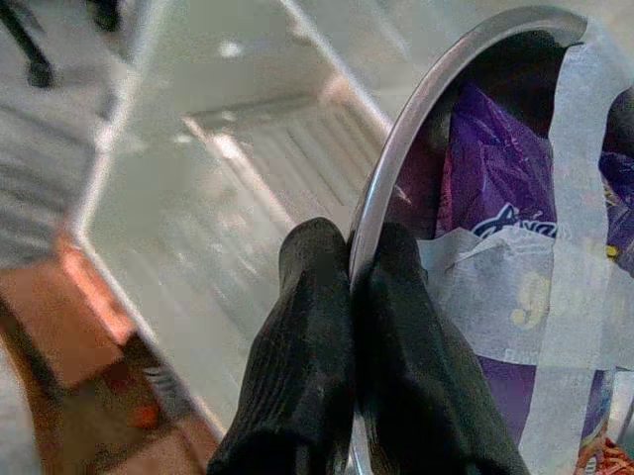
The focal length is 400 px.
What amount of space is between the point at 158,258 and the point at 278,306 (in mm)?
554

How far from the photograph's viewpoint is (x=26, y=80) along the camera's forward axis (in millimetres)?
891

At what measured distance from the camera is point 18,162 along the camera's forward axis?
2.682 feet

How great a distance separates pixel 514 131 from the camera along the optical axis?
0.364ft

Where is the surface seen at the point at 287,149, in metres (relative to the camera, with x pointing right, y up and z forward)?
(-0.035, 0.101, 0.477)

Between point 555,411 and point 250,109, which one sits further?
point 250,109

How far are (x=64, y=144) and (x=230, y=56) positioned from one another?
0.704m

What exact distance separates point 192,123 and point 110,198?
13.4cm

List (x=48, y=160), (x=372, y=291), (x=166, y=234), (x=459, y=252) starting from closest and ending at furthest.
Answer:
(x=372, y=291) < (x=459, y=252) < (x=166, y=234) < (x=48, y=160)

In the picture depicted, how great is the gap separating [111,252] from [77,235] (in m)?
0.047

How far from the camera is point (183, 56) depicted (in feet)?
1.078

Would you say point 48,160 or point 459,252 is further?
point 48,160

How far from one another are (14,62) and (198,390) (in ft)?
2.870

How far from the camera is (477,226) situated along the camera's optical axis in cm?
10.5

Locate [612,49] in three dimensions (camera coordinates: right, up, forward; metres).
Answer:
(0.098, 0.061, 0.132)

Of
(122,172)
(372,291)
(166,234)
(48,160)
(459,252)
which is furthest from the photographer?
(48,160)

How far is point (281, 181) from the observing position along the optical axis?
0.443m

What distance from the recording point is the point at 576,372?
111mm

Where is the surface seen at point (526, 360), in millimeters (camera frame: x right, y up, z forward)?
(55, -33, 104)

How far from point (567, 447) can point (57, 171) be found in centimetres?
98.3

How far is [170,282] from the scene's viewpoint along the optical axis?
56.8 centimetres

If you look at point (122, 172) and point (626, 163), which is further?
point (122, 172)

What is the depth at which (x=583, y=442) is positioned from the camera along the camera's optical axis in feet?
0.391
